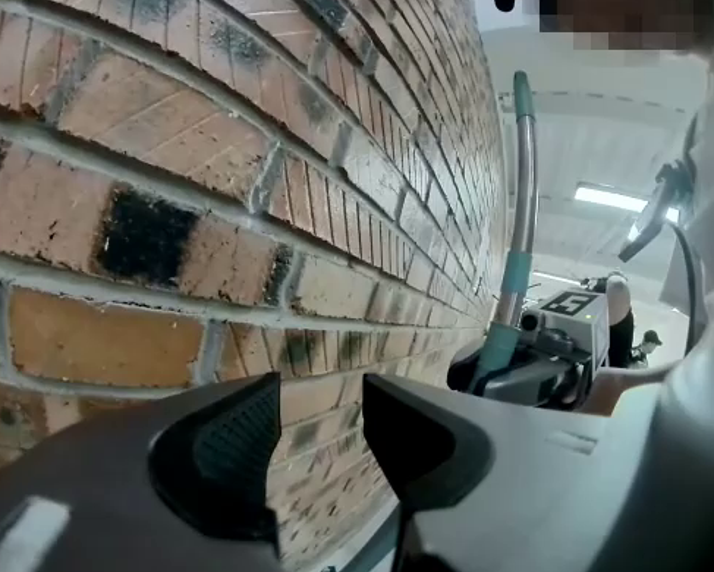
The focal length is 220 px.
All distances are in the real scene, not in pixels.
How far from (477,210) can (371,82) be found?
0.664 metres

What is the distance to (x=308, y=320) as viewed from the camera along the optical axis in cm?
18.9

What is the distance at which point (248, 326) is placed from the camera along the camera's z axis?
0.142 meters

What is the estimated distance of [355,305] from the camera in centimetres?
24.2

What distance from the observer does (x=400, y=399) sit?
2.87 inches

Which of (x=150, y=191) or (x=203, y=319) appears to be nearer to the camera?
(x=150, y=191)

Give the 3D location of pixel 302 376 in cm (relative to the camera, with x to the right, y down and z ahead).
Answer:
(-5.0, 8.8, 20.2)

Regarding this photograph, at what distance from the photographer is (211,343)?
12.2cm

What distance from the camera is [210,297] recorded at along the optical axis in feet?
0.380

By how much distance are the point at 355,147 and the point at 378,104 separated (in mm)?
71

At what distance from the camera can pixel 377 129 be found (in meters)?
0.202

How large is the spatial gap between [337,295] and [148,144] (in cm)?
18.6

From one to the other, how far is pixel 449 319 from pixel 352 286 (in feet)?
1.786

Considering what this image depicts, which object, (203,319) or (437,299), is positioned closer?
(203,319)

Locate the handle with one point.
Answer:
[522, 194]

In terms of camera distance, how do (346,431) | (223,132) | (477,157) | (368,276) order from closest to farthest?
(223,132) → (368,276) → (346,431) → (477,157)

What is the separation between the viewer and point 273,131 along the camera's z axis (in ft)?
0.388

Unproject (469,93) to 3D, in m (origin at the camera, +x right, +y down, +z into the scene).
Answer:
(0.349, -0.539, 0.484)
